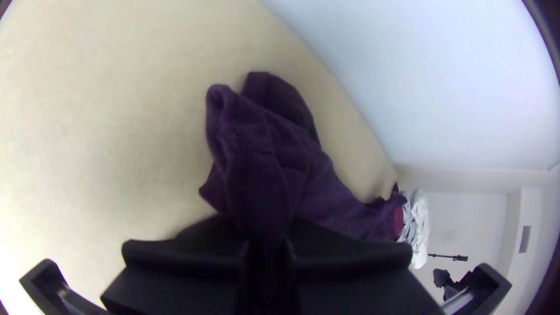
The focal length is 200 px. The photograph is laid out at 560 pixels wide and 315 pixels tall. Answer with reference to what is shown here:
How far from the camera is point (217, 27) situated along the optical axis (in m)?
0.132

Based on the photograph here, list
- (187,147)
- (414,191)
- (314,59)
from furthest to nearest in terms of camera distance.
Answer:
(414,191), (314,59), (187,147)

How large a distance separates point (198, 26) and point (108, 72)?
7.5cm

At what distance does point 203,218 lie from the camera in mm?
129

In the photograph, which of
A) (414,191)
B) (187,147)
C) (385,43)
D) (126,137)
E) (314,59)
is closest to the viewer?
(126,137)

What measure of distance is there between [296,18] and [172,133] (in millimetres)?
311

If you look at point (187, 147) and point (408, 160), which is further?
point (408, 160)

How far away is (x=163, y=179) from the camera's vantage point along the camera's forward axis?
4.35 inches

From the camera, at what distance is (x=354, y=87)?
1.473ft

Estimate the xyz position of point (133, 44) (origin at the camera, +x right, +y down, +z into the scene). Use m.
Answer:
(-0.082, -0.073, 0.090)

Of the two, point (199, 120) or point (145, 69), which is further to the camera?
point (199, 120)

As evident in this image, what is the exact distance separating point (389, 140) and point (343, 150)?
557 millimetres

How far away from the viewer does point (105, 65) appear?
0.079 m

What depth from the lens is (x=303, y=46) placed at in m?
0.216

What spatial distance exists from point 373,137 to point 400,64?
0.612 feet

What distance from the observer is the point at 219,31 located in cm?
13.4

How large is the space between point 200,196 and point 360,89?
0.476 metres

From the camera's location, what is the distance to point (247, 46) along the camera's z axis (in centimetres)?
15.4

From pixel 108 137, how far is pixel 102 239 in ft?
0.191

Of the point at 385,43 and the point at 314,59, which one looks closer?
the point at 314,59

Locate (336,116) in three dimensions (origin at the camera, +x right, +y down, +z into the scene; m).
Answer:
(0.103, -0.064, 0.274)

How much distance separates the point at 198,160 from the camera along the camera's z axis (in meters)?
0.128

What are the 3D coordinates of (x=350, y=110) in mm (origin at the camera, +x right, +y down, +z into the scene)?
(144, -87, 315)
